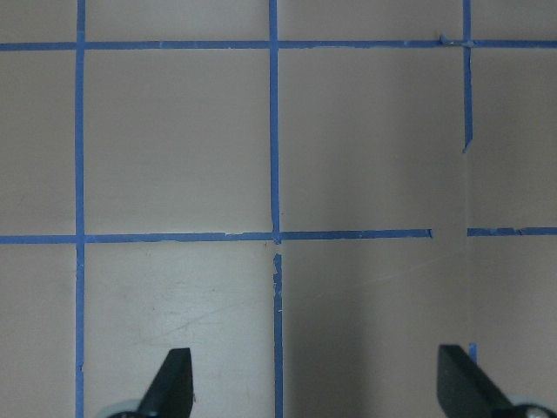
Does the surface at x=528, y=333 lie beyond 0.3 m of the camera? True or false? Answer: True.
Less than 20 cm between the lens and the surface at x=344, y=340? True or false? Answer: False.
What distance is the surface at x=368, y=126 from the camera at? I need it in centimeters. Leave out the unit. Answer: 50.3
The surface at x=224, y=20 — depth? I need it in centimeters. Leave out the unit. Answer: 50.3
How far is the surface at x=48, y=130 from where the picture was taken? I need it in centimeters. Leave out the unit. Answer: 49.5
